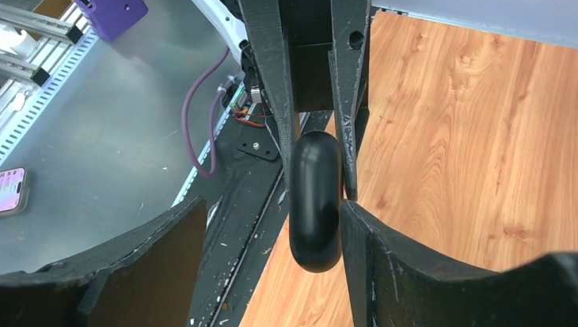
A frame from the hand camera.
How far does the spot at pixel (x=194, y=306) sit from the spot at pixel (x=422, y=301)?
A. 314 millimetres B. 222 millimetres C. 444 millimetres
C

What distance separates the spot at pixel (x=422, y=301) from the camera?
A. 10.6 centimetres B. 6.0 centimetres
B

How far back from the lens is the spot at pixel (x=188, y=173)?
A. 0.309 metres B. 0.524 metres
B

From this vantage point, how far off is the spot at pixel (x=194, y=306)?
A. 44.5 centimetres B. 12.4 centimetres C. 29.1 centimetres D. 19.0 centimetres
A

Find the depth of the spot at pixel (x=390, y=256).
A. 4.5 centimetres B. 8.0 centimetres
B

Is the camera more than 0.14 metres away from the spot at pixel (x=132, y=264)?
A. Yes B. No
B

